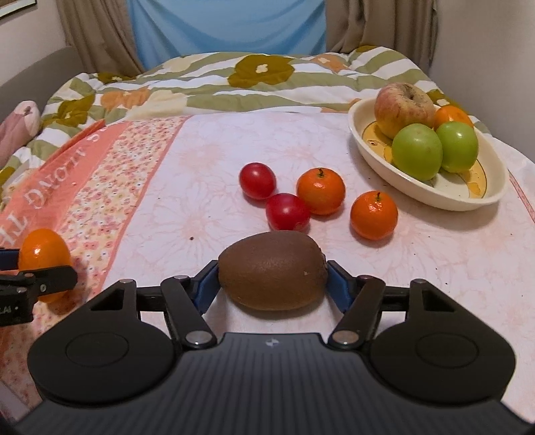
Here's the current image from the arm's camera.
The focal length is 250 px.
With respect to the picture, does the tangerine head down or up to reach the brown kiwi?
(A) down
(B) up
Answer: A
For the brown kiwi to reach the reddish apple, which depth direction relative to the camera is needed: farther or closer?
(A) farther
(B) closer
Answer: A
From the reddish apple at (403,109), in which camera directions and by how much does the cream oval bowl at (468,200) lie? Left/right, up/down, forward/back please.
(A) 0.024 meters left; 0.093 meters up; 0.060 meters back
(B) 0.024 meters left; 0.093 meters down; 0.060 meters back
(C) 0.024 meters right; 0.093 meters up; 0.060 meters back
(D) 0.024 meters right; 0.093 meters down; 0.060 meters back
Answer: D
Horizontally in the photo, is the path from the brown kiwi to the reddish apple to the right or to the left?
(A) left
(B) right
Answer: B
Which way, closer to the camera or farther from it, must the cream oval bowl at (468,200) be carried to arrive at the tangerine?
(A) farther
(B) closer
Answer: A
